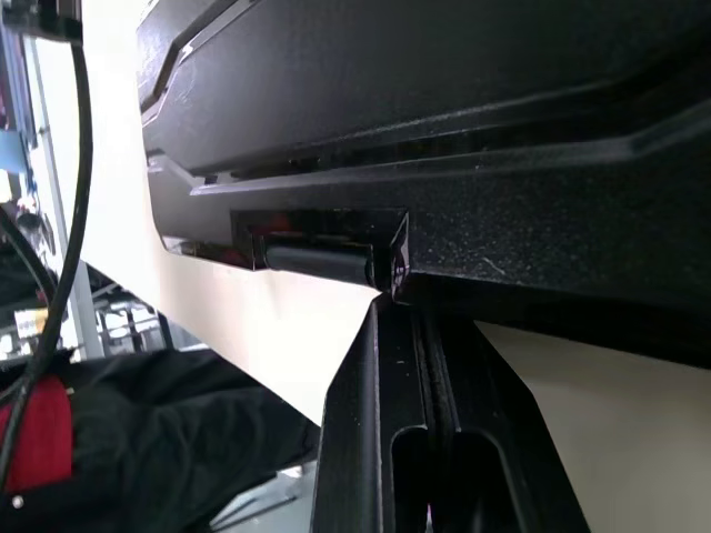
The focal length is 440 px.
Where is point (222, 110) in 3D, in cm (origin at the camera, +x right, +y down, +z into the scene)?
(-2.9, -3.4, 9.6)

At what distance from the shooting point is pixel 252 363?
0.168 meters

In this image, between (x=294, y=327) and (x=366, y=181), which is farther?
(x=294, y=327)

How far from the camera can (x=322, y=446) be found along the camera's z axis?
0.188ft

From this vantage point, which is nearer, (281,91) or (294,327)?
(281,91)

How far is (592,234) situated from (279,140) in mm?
57

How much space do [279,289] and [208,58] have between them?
0.072 m

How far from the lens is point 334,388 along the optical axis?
0.066 m

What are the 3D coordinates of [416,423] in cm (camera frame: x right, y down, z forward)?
(0.8, 2.1, 5.6)

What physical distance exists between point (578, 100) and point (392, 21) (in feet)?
0.096

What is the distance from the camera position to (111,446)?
56.5 centimetres

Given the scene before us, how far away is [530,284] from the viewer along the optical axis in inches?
2.13

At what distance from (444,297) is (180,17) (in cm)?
9.7

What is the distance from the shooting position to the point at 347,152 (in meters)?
0.072

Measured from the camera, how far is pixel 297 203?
0.268 feet

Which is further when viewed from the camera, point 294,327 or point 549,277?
point 294,327

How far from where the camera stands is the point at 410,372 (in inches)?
2.50

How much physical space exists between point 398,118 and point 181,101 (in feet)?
0.233

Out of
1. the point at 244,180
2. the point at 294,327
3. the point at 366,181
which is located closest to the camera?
the point at 366,181

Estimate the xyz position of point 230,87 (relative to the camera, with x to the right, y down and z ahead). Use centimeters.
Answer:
(-2.6, -3.8, 9.2)

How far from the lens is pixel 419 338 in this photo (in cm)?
7.1

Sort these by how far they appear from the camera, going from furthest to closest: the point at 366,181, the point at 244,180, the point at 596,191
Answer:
1. the point at 244,180
2. the point at 366,181
3. the point at 596,191
